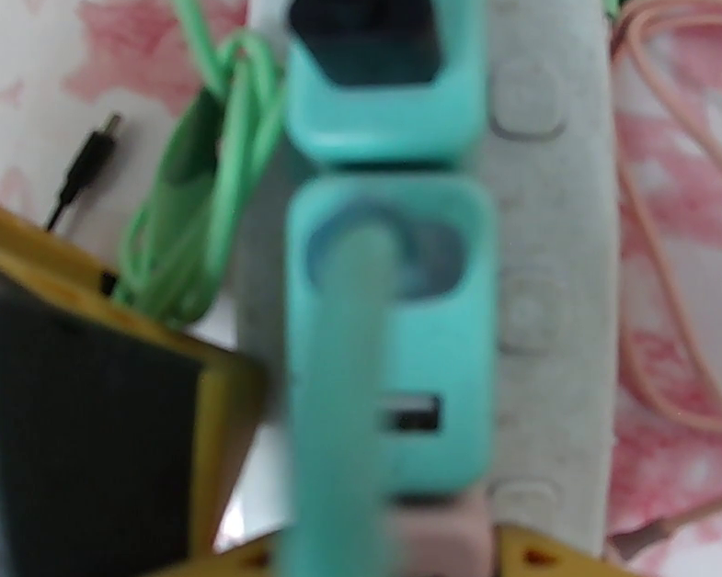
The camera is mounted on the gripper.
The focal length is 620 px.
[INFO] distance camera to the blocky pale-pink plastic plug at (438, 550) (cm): 7
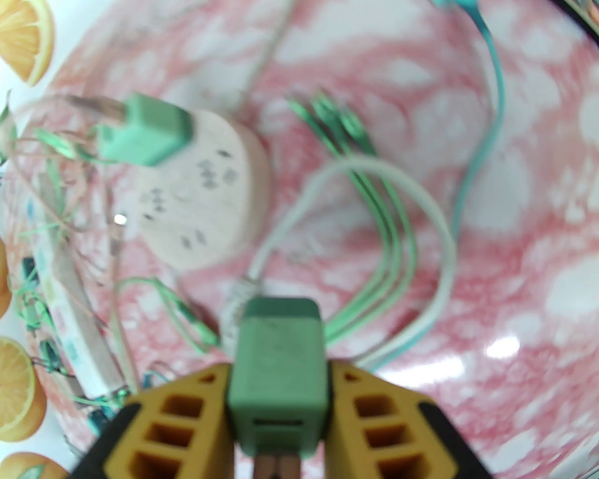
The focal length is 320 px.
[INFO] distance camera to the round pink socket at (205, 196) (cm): 18
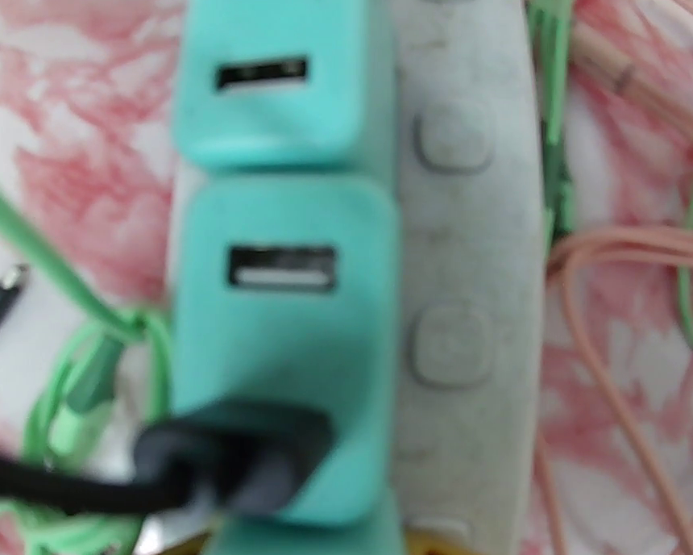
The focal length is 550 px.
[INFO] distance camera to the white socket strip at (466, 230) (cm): 10
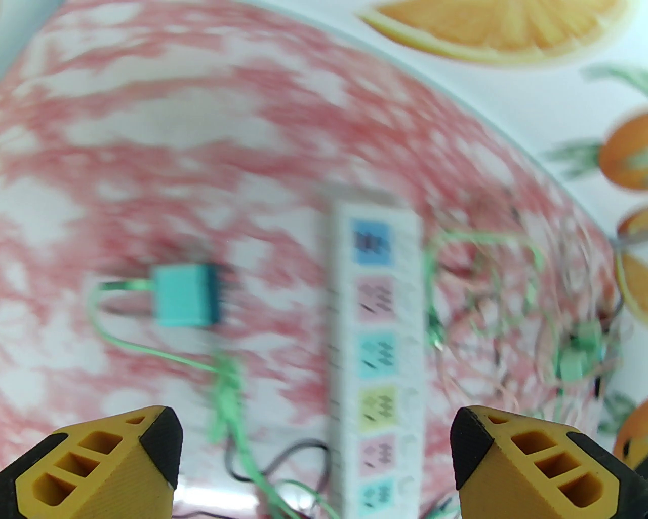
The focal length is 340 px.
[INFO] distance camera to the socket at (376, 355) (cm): 24
